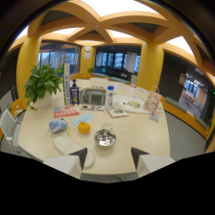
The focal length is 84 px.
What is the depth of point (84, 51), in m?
3.86
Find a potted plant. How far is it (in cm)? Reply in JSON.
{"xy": [42, 84], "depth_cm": 45.5}
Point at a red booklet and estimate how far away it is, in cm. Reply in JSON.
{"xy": [65, 111], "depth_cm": 61.9}
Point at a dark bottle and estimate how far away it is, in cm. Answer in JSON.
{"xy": [74, 92], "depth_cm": 67.8}
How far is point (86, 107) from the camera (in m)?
0.74
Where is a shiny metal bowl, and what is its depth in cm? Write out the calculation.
Pixel: (105, 137)
Edges: (94, 137), (115, 137)
Span in pixels = 115 − 94 = 21 px
Actual span ≈ 10.7 cm
Depth = focal length × actual span ÷ span in pixels = 84 × 10.7 ÷ 21 = 42.8 cm
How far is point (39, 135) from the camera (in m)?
0.38
